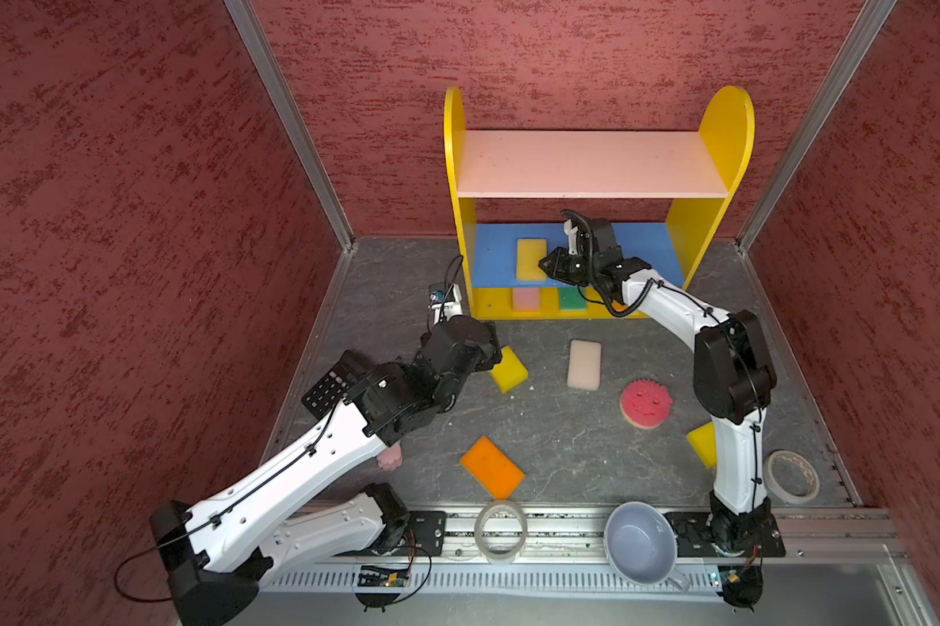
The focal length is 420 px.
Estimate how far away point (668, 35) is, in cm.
83.2
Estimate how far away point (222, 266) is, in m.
0.77
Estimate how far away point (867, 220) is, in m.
0.83
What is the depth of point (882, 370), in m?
0.79
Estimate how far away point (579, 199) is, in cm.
115.7
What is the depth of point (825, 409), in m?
0.95
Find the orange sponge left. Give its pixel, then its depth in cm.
(483, 459), 82.4 cm
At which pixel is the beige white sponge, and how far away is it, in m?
(584, 363), 0.958 m
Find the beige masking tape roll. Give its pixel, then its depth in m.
(787, 476), 0.824 m
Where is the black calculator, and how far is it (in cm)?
(344, 370), 93.9 cm
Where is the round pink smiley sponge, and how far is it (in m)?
(645, 404), 0.883 m
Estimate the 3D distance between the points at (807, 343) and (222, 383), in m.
1.26
